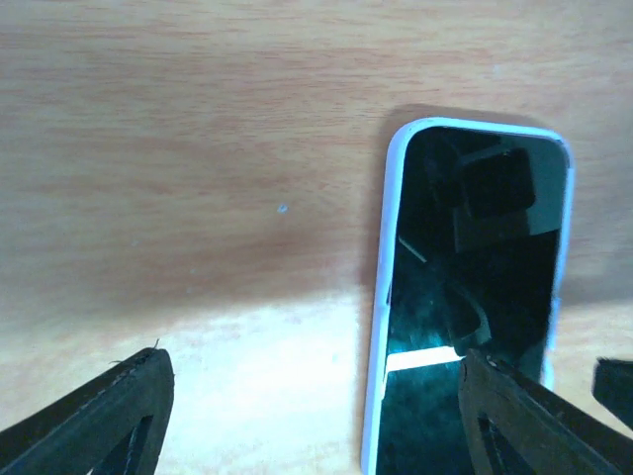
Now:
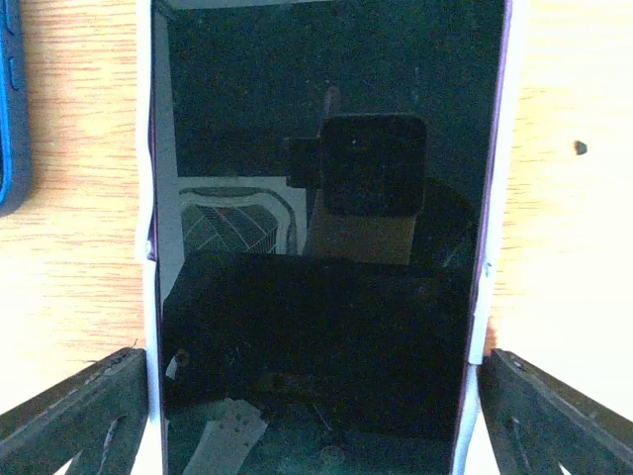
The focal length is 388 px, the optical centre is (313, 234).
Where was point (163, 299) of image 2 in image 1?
moved
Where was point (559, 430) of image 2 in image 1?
on the gripper
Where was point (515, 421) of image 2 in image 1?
on the gripper
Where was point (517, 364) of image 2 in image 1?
on the gripper
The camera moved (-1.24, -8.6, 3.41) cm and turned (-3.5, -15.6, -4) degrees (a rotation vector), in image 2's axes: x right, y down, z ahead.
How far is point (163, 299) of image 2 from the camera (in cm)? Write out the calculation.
Match in image 1: it moved, so can't triangulate
Estimated depth ~ 9.0 cm
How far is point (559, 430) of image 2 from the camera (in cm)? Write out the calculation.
Match in image 1: it moves with the camera, so can't triangulate
Estimated depth ~ 7.0 cm
